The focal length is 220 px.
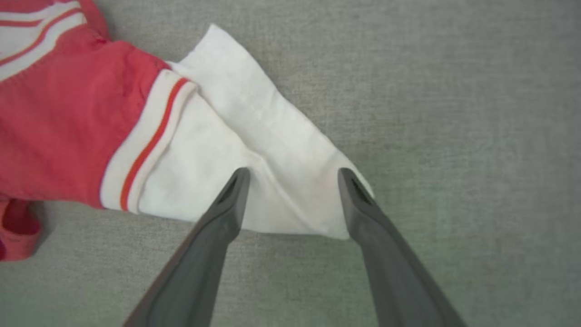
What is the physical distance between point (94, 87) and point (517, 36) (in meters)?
0.210

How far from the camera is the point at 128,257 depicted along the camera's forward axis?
12.7 cm

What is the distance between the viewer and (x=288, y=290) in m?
0.116

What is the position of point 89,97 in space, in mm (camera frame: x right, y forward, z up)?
(-92, 99, 29)

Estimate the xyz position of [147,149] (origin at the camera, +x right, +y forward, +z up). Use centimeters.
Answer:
(-6.8, 10.5, 0.5)

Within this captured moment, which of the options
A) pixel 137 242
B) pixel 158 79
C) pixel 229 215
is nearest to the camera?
pixel 229 215

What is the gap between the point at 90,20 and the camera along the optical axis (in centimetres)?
11.4

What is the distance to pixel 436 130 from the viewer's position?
0.108 m

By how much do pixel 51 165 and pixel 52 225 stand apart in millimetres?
63

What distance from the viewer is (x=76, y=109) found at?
0.099m

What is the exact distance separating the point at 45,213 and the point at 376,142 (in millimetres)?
208

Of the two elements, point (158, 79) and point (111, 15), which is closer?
point (158, 79)

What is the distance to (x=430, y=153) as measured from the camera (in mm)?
109

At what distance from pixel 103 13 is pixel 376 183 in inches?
7.79

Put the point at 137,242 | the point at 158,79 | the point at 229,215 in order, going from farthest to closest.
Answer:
1. the point at 137,242
2. the point at 158,79
3. the point at 229,215

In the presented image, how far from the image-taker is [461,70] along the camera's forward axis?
108 mm

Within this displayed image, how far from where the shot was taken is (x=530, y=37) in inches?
4.18

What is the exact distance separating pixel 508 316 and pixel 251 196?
144 millimetres

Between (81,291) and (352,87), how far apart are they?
207 millimetres

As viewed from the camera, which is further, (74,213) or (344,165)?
(74,213)

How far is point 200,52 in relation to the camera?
4.66 inches

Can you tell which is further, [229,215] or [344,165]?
[344,165]

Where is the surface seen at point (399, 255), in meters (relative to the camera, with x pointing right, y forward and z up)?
(0.033, 0.065, -0.028)
